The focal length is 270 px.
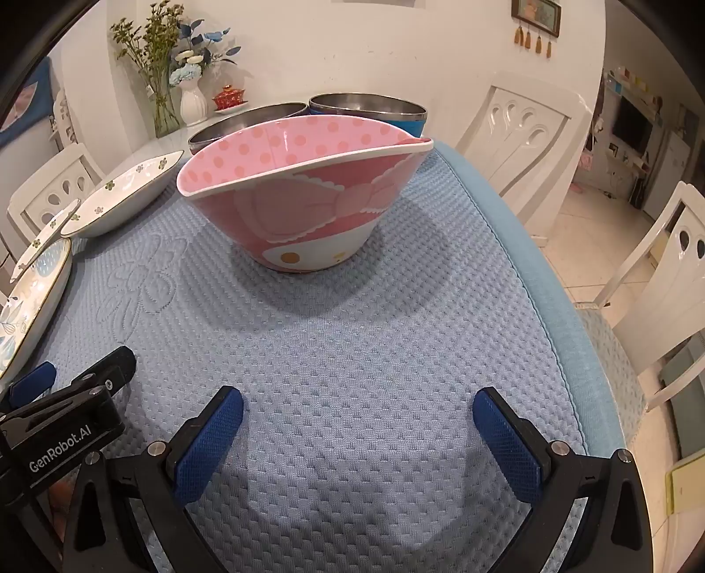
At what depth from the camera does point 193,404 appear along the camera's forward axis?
83mm

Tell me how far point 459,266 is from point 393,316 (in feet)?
0.15

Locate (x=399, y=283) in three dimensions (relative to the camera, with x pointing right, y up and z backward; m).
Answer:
(0.019, 0.012, -0.116)

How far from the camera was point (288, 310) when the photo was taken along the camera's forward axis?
109 millimetres

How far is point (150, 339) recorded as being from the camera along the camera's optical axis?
0.328ft

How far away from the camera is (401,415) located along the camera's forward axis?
0.08m

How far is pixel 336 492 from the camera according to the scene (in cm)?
6.7

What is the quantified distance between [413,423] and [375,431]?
0.041ft

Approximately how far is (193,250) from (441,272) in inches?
5.45

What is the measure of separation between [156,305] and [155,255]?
5.0cm

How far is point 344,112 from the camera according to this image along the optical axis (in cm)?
17.1

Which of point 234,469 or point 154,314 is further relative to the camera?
point 154,314

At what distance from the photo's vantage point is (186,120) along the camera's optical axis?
56.3 cm

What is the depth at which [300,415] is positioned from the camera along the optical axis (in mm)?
82

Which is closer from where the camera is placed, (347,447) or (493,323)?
(347,447)

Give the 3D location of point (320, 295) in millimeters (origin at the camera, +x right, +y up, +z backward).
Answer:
(-14, 6, -113)

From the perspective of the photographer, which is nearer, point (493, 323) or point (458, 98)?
point (493, 323)

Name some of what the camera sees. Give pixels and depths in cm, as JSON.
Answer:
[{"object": "blue steel-lined bowl", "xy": [412, 121], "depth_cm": 18.7}]
